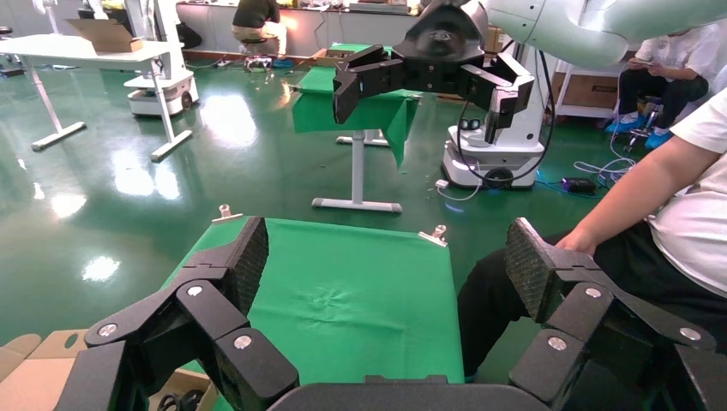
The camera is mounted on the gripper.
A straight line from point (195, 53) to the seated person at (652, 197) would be 21 ft long.
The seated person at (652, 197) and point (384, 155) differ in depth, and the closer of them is the seated person at (652, 197).
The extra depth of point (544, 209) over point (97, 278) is 2 ft.
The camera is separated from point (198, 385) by 2 ft.
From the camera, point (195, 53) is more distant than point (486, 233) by 11 ft.
